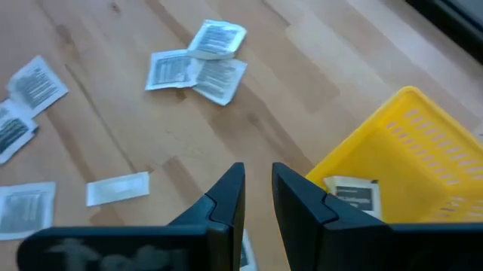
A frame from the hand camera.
At a 3.7 cm opening, is the white square packet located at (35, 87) narrow enough for the gripper fingers?

No

Going from the yellow bin located at (411, 150) to the white square packet located at (35, 87), what are the camera-frame left/right, up/down and forward/back distances? Use centimeters.

Left by 38.5 cm, then up by 6.6 cm, then forward by 3.7 cm

